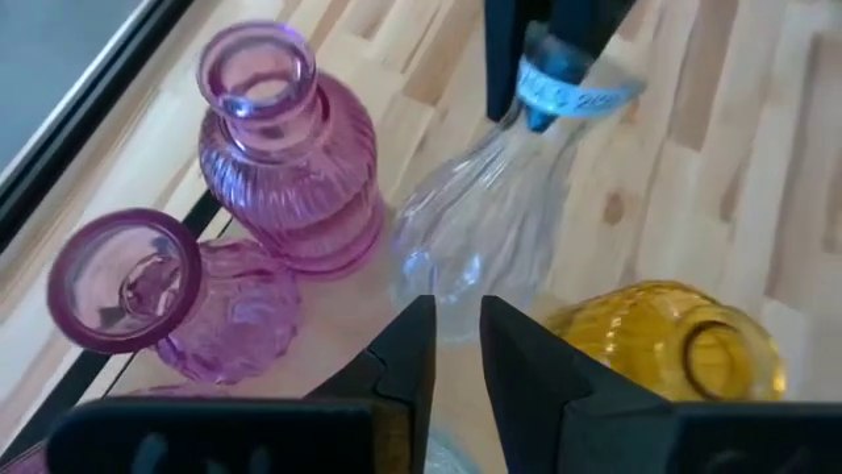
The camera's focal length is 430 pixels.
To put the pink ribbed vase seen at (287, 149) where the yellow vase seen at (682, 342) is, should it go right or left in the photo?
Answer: Right
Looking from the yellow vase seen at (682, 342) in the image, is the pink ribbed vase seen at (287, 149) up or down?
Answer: Up
